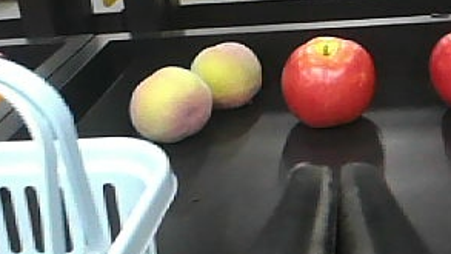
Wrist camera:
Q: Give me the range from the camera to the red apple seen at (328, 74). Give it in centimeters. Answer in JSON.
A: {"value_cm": 76.1}
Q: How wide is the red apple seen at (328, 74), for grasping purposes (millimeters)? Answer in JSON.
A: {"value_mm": 95}
